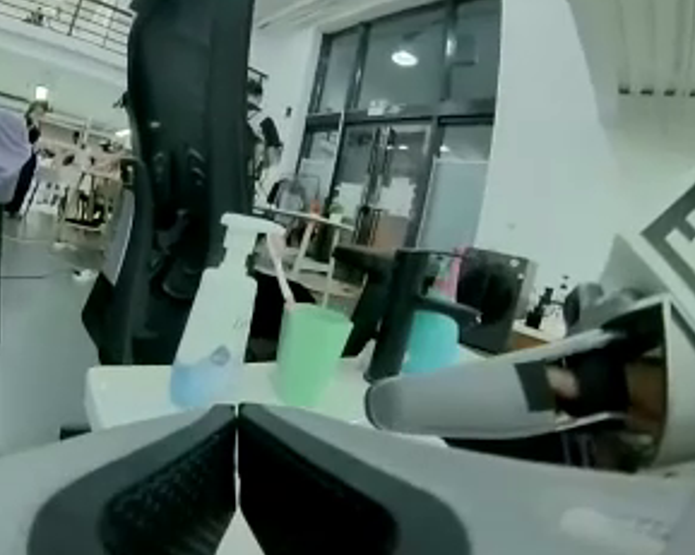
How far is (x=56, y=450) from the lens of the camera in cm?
6.3

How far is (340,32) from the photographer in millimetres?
5958

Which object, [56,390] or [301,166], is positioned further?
[301,166]

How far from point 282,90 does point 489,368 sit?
23.822 feet

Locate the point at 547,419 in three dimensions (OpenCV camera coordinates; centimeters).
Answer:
(7.5, 5.3, 13.4)

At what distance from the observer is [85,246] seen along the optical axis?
262.2 centimetres

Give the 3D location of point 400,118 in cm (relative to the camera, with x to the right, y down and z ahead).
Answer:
(84.3, -225.8, 509.0)

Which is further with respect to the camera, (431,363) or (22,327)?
(22,327)

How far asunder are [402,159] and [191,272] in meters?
4.965

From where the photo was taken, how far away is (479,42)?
438.9 centimetres

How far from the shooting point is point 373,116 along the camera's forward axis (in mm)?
5372

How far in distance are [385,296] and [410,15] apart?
620.3cm

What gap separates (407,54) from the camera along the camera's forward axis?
16.637 ft

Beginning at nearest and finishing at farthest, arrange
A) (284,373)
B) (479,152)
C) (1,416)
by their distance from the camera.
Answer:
(284,373) → (1,416) → (479,152)

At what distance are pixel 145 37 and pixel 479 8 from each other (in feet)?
18.233

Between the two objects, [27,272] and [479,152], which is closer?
[27,272]

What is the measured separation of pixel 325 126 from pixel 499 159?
3.220 metres

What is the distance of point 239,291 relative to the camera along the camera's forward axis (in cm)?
27.6

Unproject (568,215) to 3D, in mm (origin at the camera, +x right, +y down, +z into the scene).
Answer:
(2124, -534, 3391)

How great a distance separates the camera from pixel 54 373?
0.884 meters

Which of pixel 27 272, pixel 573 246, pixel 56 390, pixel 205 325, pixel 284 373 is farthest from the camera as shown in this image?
pixel 573 246

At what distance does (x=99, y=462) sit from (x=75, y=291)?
207.2cm

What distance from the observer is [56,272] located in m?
1.774
